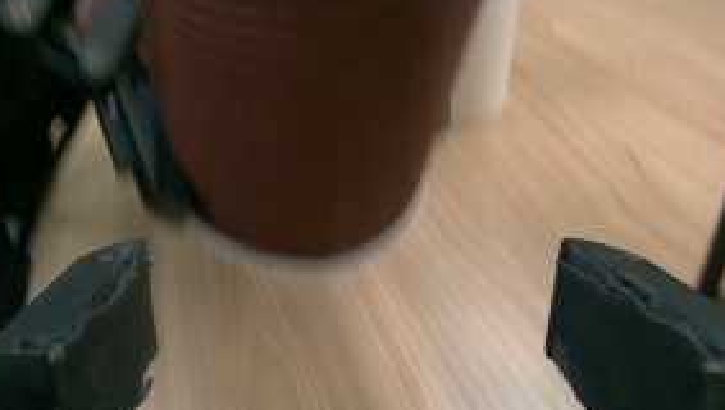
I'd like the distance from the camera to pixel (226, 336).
Roughly 26.4 cm.
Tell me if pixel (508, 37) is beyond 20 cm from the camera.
yes
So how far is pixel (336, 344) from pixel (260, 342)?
They're about 3.8 cm apart.
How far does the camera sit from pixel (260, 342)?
The depth is 26.0 cm.
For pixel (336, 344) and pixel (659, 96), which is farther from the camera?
Pixel (659, 96) is the more distant one.
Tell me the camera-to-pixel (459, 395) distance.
I'd estimate 22.6 cm.
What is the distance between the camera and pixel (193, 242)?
Estimated at 32.1 cm.
